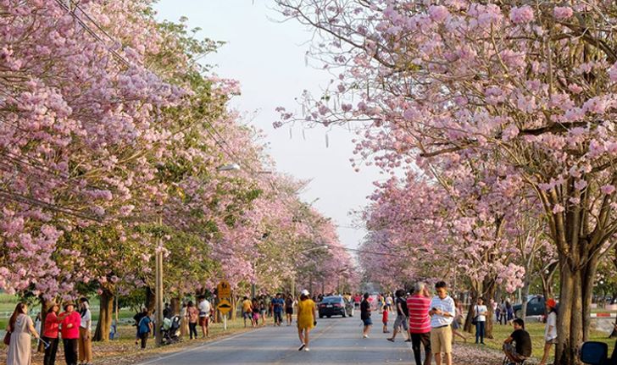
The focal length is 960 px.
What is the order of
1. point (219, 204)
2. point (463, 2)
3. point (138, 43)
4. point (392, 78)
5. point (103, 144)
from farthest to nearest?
point (219, 204) → point (138, 43) → point (103, 144) → point (392, 78) → point (463, 2)

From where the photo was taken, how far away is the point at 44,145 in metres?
19.3

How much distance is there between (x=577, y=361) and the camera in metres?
19.8

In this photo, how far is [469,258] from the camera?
1464 inches

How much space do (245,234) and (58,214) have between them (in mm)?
26143

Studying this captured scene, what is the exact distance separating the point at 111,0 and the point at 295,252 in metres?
54.6

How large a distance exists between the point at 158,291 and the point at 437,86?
17779 mm

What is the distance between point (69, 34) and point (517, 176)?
9.95 metres

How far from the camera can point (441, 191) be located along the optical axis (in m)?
36.3

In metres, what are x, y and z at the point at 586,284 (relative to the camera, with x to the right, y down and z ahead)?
(6.05, 2.22, 20.92)

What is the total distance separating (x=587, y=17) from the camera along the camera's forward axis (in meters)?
13.9

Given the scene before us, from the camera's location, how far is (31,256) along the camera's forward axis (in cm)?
2192

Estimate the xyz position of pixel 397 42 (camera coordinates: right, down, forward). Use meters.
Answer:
(1.38, -2.16, 14.81)

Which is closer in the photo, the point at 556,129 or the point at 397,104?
the point at 556,129

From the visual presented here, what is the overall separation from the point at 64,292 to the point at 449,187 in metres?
13.3

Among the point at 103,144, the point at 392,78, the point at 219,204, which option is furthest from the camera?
the point at 219,204

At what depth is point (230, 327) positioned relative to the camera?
2069 inches

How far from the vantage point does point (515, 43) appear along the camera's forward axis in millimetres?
14977

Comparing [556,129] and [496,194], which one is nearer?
[556,129]

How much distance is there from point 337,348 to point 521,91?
47.8 ft

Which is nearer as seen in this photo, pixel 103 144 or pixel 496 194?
pixel 103 144

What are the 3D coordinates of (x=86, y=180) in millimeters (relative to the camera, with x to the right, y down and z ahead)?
(-4956, -38, 21469)

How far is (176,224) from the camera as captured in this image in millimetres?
34344
